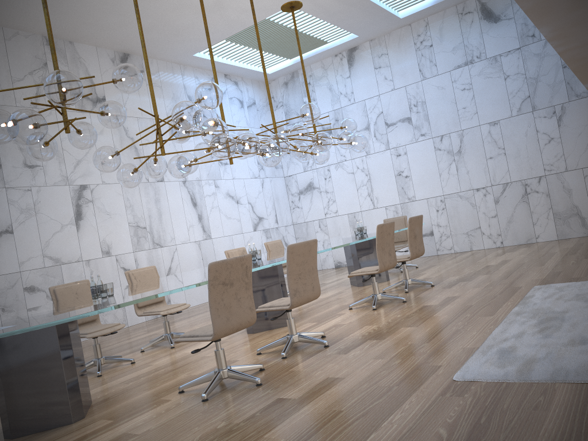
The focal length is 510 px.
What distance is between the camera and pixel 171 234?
9832mm

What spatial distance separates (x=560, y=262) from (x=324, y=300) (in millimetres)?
3337

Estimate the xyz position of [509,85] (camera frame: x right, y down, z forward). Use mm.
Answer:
(4193, -2626, 9930)

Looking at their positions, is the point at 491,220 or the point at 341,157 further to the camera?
the point at 341,157

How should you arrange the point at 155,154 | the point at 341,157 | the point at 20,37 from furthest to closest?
the point at 341,157 → the point at 20,37 → the point at 155,154

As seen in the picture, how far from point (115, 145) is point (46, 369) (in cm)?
605

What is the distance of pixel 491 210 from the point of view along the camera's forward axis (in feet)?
33.9

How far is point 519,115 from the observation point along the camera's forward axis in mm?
9871

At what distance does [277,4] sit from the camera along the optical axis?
882cm

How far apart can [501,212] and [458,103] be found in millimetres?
2402

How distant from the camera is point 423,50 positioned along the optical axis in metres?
10.8

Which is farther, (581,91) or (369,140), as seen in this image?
(369,140)

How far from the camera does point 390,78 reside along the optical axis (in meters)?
11.3

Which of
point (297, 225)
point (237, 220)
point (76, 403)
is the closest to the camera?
point (76, 403)

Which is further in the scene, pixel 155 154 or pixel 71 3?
pixel 71 3

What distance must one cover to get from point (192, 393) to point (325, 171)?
8986 mm

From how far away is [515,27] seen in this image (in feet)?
32.0

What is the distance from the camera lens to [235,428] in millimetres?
3078

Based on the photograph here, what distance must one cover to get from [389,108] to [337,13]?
2.58 m

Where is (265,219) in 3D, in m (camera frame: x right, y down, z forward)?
(-0.68, -0.02, 12.26)

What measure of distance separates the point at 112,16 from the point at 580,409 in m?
8.25

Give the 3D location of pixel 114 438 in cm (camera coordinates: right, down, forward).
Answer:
(-116, 141, 330)

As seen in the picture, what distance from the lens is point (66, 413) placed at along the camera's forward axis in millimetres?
3788
